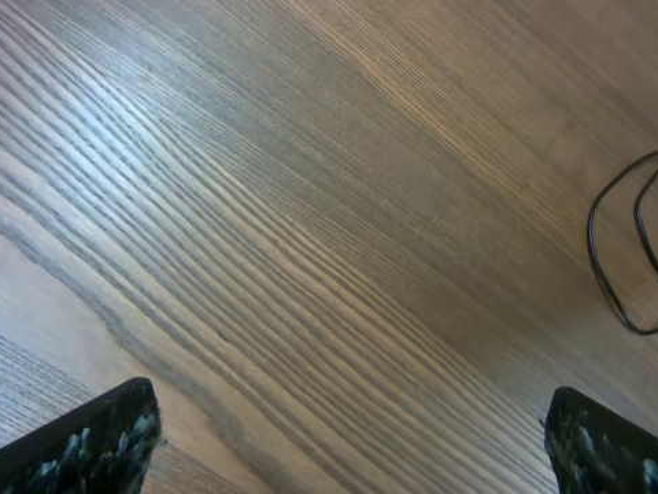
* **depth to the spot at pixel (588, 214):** 356mm
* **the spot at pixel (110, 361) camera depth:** 266mm
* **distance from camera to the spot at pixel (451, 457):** 301mm
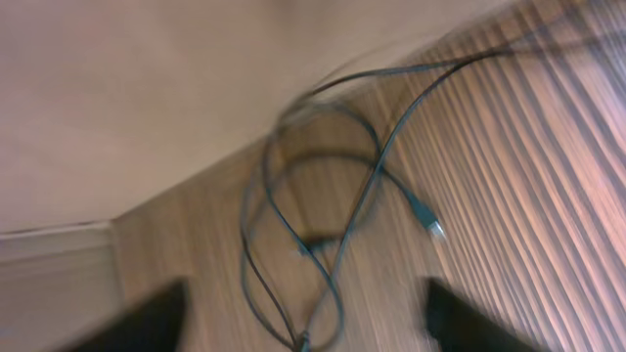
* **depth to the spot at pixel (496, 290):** 242mm
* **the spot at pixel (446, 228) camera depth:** 262mm
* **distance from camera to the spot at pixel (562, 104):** 222mm
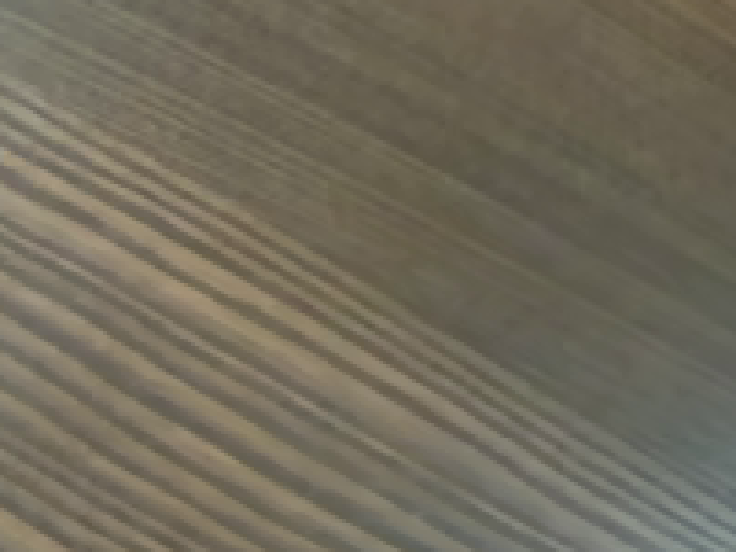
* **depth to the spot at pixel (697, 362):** 347mm
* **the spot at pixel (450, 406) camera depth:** 321mm
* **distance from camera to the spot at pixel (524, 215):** 331mm
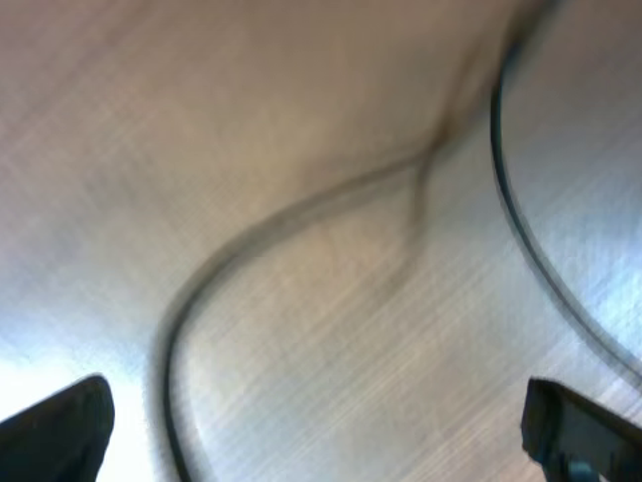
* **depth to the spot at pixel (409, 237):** 197mm
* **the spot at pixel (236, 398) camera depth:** 197mm
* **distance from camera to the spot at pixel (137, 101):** 192mm
